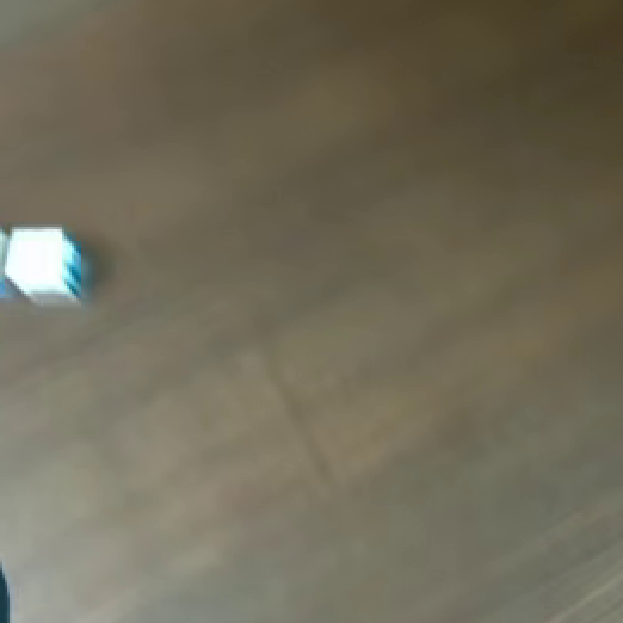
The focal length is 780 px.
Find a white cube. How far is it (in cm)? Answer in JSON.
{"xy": [44, 258], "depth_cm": 45.2}
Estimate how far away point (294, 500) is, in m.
0.426
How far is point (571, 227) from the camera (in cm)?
48.5
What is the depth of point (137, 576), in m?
0.413
